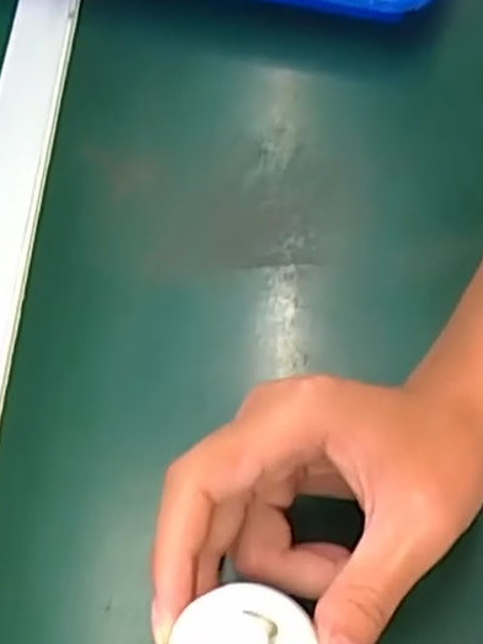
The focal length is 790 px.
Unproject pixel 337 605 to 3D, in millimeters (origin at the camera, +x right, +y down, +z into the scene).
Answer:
(29, 87, 236)

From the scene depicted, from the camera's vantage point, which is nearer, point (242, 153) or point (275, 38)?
point (242, 153)

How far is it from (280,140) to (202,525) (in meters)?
0.278

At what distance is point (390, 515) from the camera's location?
246 millimetres

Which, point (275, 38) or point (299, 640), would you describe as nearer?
point (299, 640)

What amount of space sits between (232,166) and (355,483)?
0.803 ft

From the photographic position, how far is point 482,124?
1.638 ft

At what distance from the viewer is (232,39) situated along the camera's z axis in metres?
0.538

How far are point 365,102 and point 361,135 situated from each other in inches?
1.23

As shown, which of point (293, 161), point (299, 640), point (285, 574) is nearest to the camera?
point (299, 640)

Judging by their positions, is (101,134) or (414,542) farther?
(101,134)

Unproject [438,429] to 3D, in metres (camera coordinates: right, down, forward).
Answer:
(0.069, 0.038, 0.275)

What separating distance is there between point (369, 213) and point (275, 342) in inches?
4.09

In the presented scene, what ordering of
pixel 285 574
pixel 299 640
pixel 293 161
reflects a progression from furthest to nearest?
pixel 293 161, pixel 285 574, pixel 299 640

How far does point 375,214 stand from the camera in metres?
0.439

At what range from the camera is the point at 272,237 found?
0.425 meters

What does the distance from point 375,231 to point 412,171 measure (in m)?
0.060

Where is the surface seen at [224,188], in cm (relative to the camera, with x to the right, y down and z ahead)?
(-0.9, -7.3, 44.5)

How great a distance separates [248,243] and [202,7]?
20.7 centimetres

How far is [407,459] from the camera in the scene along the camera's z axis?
0.843ft

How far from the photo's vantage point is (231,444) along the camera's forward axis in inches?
9.88

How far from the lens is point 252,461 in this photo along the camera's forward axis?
249 millimetres

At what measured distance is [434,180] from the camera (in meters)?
0.455
